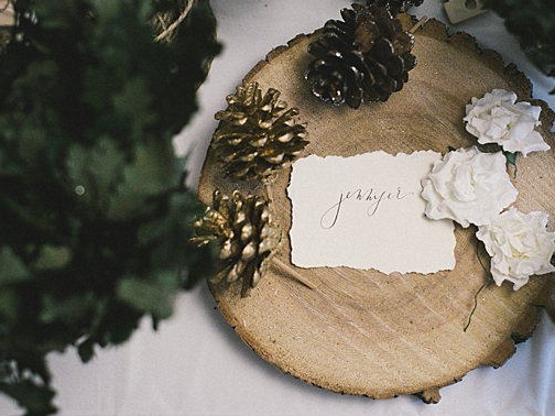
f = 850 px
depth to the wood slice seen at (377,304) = 0.523 metres
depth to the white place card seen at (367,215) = 0.531 metres
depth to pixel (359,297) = 0.523 metres
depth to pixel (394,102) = 0.532 metres
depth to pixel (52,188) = 0.374 metres
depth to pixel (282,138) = 0.502 metres
